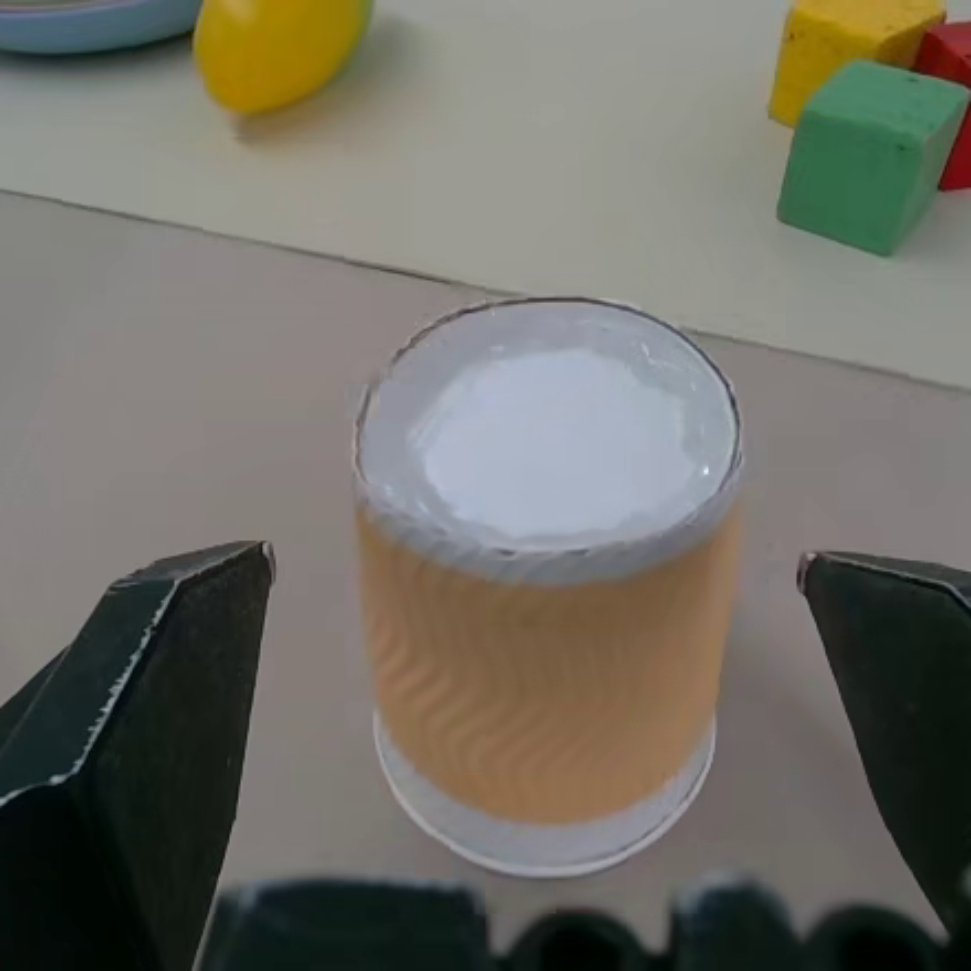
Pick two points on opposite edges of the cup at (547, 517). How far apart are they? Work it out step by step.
Actual span ≈ 10.7 cm
Opposite edges: (547, 299), (547, 877)
Apparent span = 877 - 299 = 578 px
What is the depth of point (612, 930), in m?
0.05
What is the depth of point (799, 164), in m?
0.29
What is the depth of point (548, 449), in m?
0.13
